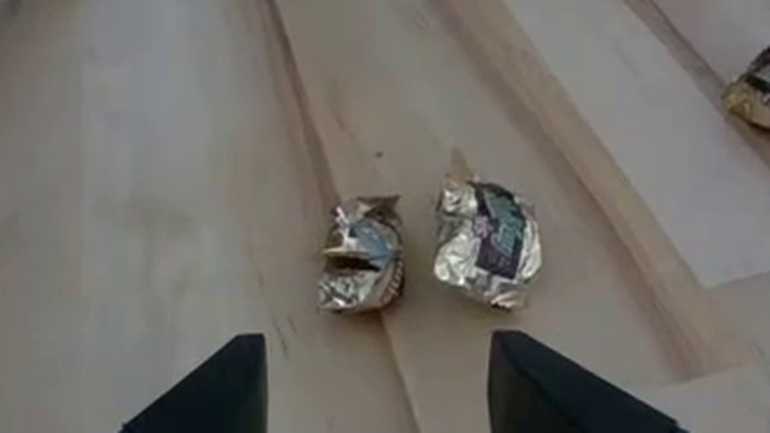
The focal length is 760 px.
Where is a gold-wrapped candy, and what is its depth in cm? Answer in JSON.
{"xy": [361, 280], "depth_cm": 22.6}
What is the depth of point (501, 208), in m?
0.228
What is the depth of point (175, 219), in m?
0.272
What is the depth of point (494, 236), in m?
0.222
